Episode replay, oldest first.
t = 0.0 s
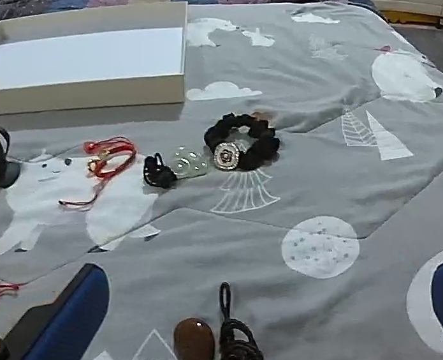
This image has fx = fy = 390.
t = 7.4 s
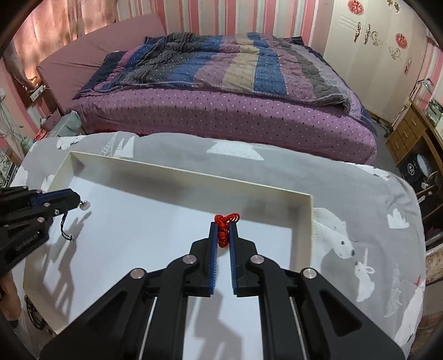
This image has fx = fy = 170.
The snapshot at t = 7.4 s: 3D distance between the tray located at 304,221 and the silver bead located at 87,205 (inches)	10.1
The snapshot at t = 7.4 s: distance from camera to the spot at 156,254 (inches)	5.9
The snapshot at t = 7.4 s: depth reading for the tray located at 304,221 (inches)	5.8
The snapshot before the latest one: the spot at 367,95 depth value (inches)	16.6
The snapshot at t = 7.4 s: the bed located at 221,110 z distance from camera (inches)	29.7
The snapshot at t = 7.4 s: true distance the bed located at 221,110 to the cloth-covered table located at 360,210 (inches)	28.2
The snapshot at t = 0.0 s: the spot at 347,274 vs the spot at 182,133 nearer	spot at 347,274
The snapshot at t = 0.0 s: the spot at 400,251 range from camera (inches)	10.6
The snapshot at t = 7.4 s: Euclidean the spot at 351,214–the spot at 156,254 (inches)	9.2
